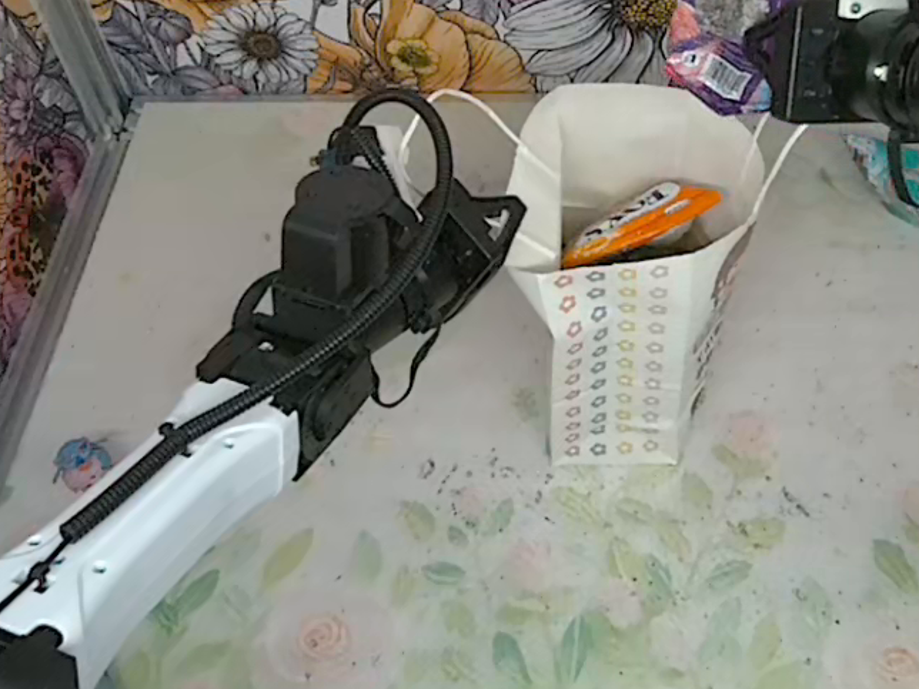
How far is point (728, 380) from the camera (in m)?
1.01
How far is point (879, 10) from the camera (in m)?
0.57
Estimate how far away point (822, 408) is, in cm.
99.0
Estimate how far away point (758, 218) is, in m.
0.80
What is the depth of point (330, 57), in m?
1.24
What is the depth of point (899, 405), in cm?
99.4
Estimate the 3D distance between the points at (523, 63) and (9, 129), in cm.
53.4
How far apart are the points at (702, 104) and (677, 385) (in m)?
0.30
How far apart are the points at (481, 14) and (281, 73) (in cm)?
25.5
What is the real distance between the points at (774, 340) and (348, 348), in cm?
51.1
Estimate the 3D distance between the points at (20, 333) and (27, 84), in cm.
25.3
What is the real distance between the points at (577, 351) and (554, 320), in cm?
4.6
